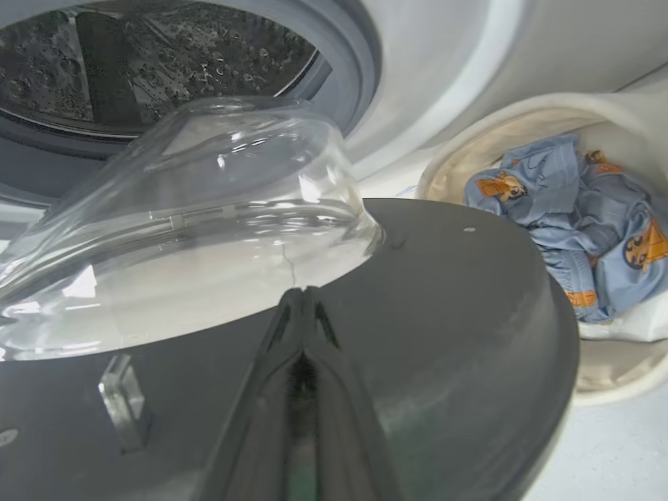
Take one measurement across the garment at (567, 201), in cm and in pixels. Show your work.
True span ≈ 17.5 cm
Opposite edges: (515, 148), (656, 292)
Span in the image = √((656 - 515)² + (292 - 148)²) = 202 px
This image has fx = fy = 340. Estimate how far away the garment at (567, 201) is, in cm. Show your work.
Depth = focal length · true span / span in the image = 340 · 17.5 / 202 = 29.5 cm
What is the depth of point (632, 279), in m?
0.293
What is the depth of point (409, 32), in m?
0.186
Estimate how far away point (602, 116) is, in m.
0.264
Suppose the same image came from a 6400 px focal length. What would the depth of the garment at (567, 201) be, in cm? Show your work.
Depth = focal length · true span / span in the image = 6400 · 17.5 / 202 = 554.5 cm
